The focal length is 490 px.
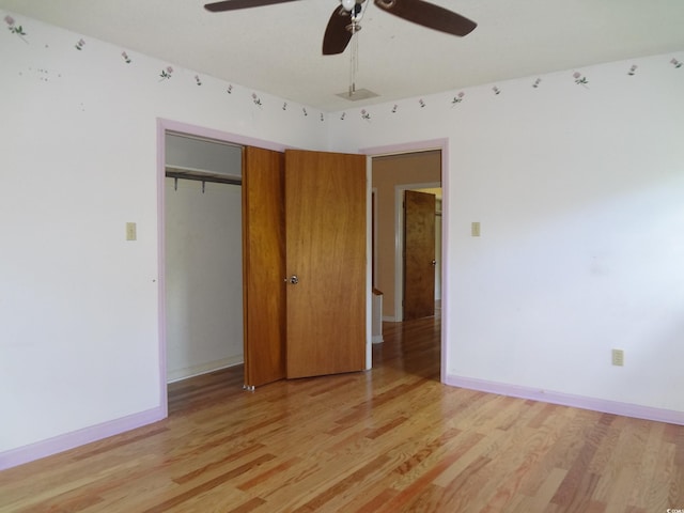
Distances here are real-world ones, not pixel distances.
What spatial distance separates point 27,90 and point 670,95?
12.9 feet

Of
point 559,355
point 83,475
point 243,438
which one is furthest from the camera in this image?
point 559,355

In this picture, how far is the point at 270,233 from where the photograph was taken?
4.14 meters

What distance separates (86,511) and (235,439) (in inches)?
36.7

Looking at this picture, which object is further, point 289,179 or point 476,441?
point 289,179

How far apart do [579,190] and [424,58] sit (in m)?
1.47

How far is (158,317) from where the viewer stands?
337 cm

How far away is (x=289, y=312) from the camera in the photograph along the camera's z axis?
4203 millimetres

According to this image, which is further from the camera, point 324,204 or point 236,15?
point 324,204

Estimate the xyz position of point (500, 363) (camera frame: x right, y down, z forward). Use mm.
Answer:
(1262, 854, 3908)

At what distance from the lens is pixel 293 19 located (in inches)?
108

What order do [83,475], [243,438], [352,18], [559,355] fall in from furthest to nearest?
1. [559,355]
2. [243,438]
3. [83,475]
4. [352,18]

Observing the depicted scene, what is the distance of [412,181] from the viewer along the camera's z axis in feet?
23.6

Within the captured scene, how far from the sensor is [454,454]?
2.77 metres

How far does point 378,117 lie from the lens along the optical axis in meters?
4.49

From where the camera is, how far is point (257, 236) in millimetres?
4027

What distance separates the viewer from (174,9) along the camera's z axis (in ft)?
8.54

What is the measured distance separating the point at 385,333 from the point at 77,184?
4304mm

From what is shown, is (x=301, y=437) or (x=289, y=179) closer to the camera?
(x=301, y=437)

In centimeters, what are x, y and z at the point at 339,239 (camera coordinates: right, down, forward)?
(-2, -15, 440)

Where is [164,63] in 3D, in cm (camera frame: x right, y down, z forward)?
(-122, -132, 337)

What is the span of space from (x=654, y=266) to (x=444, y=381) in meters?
1.80

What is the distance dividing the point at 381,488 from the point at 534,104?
293 cm
